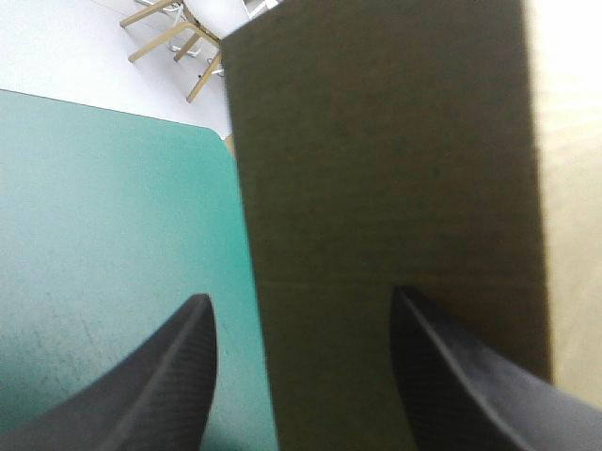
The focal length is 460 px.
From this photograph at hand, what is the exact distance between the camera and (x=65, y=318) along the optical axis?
0.44 metres

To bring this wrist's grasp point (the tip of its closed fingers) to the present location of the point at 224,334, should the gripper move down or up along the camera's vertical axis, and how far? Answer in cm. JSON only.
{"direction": "down", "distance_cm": 13.5}

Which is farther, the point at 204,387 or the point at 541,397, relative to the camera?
the point at 204,387

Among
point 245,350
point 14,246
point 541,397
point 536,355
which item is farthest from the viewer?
point 245,350

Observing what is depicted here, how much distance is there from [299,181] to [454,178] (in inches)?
1.83

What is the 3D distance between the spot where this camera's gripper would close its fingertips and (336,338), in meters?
0.02

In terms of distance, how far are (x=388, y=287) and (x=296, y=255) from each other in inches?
1.25

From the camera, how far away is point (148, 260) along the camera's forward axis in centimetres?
57.0

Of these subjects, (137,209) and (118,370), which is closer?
(118,370)

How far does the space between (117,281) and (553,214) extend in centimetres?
49.1

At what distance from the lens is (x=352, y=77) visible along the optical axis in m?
0.12

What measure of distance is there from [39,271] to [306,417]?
1.288ft

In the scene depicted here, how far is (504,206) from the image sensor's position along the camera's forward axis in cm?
9.9

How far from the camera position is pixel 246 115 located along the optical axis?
14.7cm

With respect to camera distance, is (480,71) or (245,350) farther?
(245,350)

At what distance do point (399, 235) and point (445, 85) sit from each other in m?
0.04

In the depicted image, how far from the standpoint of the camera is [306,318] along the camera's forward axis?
5.59 inches

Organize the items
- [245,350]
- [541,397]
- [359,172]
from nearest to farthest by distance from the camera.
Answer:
1. [541,397]
2. [359,172]
3. [245,350]

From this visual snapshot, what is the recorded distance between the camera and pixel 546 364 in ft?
0.32

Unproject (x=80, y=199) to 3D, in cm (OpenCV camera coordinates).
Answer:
(-25.4, -0.3, 54.9)

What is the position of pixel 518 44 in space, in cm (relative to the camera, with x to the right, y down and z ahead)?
(4.4, -3.1, 9.3)

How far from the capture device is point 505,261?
3.94 inches

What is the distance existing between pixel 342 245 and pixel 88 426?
0.255 ft

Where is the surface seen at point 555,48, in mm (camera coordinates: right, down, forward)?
(53, -32, 97)

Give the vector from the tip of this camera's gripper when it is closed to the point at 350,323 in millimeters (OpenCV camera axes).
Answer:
(13, 3, 11)

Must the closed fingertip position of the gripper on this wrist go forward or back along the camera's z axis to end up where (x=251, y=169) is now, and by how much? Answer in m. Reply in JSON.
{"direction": "forward", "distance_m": 0.029}

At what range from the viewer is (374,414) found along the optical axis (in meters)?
0.13
